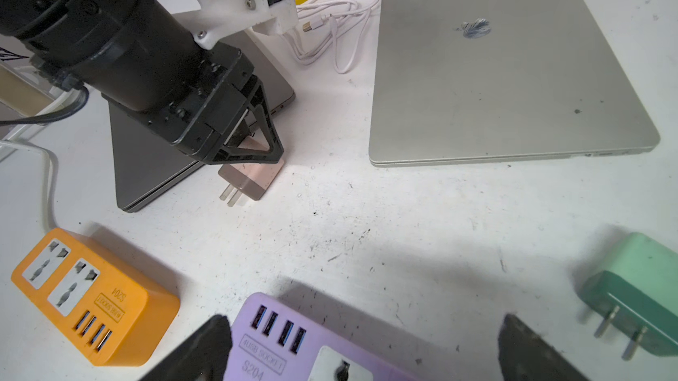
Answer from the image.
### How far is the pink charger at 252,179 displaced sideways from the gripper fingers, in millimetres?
left: 99 millimetres

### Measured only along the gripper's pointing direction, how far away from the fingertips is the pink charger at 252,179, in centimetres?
approx. 15.7 centimetres

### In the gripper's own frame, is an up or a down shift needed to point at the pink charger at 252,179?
down

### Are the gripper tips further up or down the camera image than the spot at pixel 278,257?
down

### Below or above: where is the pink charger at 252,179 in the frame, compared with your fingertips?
above

